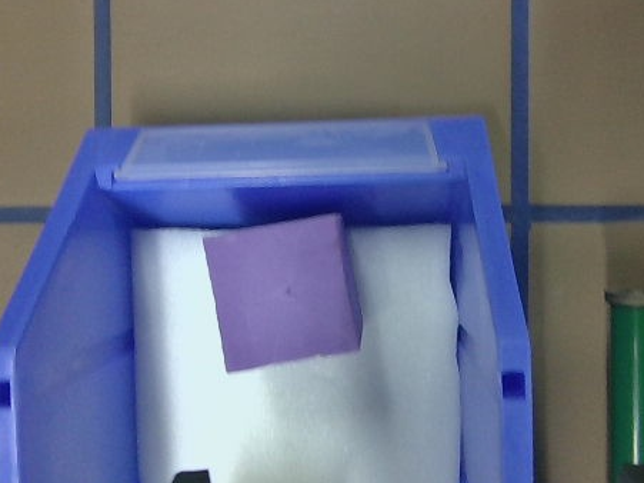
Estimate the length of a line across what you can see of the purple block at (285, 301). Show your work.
Actual size ≈ 6.0 cm
Opposite edges: (272, 225), (296, 358)
Size in the image = √((296 − 272)² + (358 − 225)²) = 135 px
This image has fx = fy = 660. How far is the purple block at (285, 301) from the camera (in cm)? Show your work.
Depth = focal length × actual size ÷ size in the image = 660 × 6.0 ÷ 135 = 29.3 cm
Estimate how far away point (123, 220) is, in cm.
31.8
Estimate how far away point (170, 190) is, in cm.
29.7
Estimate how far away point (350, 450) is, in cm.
32.4
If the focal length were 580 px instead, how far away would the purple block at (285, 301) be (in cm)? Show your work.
Depth = focal length × actual size ÷ size in the image = 580 × 6.0 ÷ 135 = 25.8 cm
